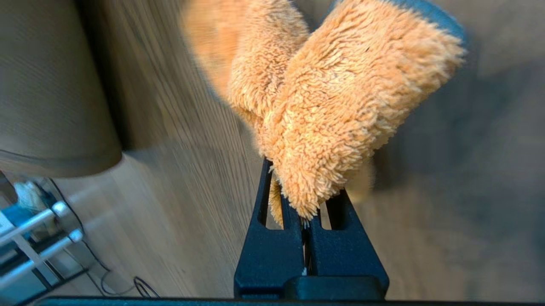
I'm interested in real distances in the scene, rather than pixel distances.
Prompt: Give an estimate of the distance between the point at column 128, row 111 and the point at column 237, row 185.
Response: I get 0.179 meters.

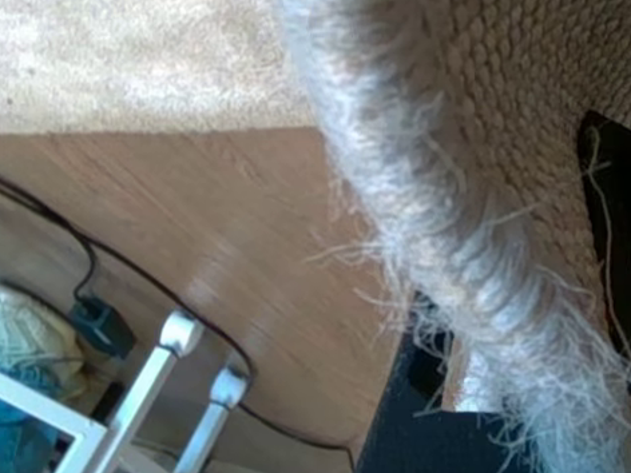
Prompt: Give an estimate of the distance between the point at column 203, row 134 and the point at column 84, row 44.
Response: I get 0.100 meters.

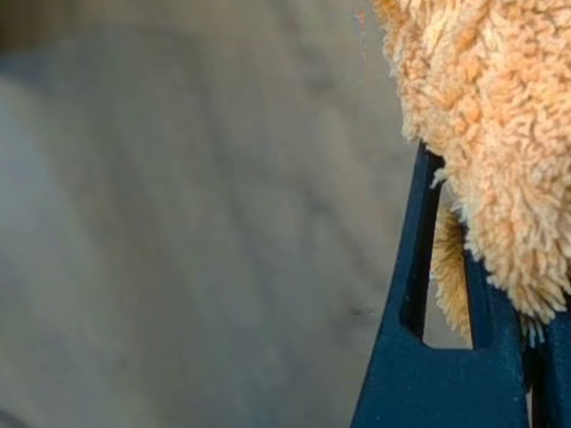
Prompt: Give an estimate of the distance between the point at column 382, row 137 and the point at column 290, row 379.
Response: I get 0.238 meters.

